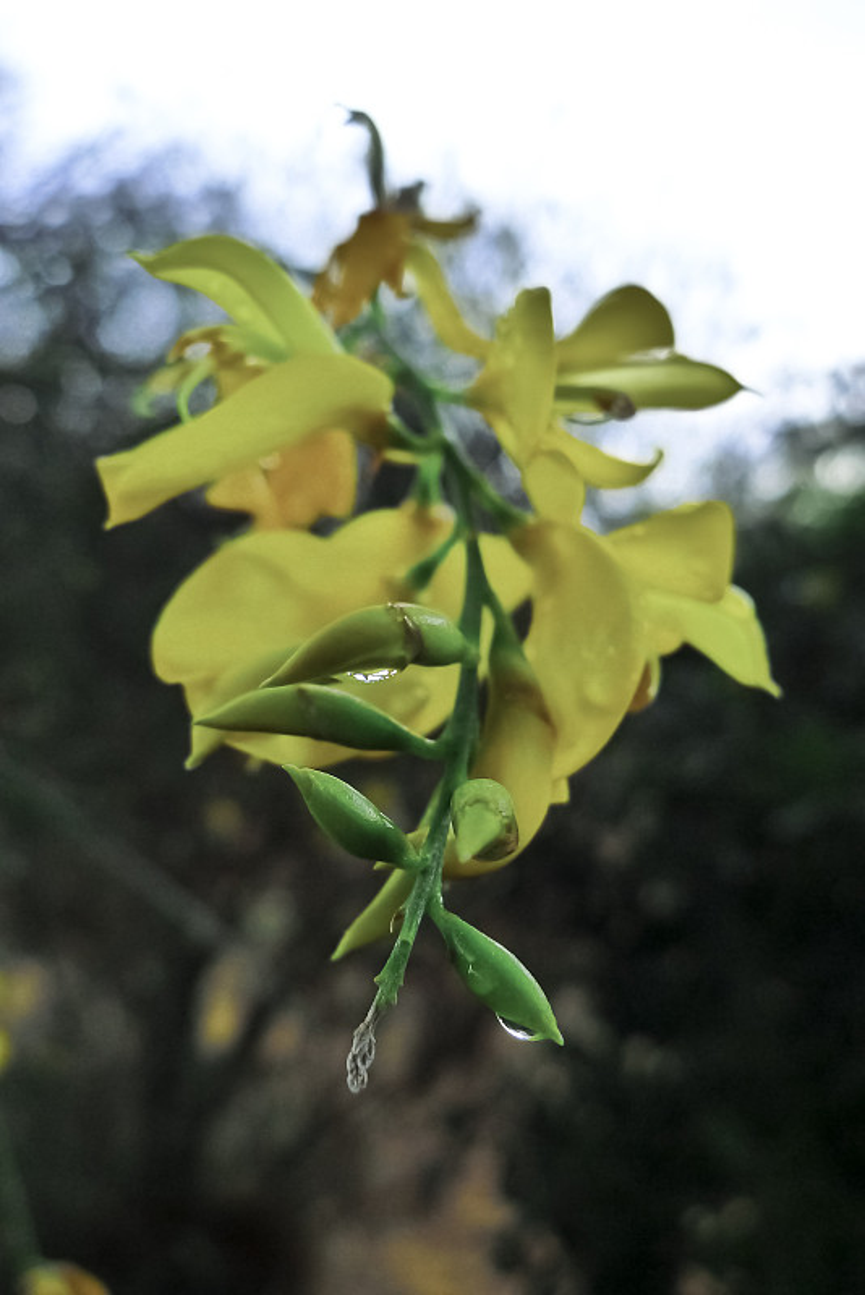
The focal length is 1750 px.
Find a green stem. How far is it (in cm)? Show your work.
Pixel: (451, 774)
Opposite edges: (392, 1002), (465, 483)
Size in the image = sqrt((465 - 392)^2 + (1002 - 483)^2) = 524 px
Physical size: about 3.0 cm
Distance = focal length * physical size / size in the image = 1750 * 3.0 / 524 = 10.0 cm
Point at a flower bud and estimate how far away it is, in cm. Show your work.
Pixel: (512, 751)
Opposite edges: (496, 868), (519, 645)
Size in the image = sqrt((519 - 496)^2 + (868 - 645)^2) = 224 px
Physical size: about 1.3 cm
Distance = focal length * physical size / size in the image = 1750 * 1.3 / 224 = 10.2 cm
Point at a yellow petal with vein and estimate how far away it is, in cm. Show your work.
Pixel: (247, 431)
Opposite edges: (107, 492), (379, 373)
Size in the image = sqrt((379 - 107)^2 + (492 - 373)^2) = 297 px
Physical size: about 1.9 cm
Distance = focal length * physical size / size in the image = 1750 * 1.9 / 297 = 11.2 cm
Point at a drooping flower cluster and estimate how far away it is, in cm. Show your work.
Pixel: (423, 560)
Opposite edges: (339, 250), (553, 1033)
Size in the image = sqrt((553 - 339)^2 + (1033 - 250)^2) = 812 px
Physical size: about 5.2 cm
Distance = focal length * physical size / size in the image = 1750 * 5.2 / 812 = 11.2 cm
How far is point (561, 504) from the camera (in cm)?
11.1
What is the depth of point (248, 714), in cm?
9.3
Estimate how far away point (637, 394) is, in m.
0.121
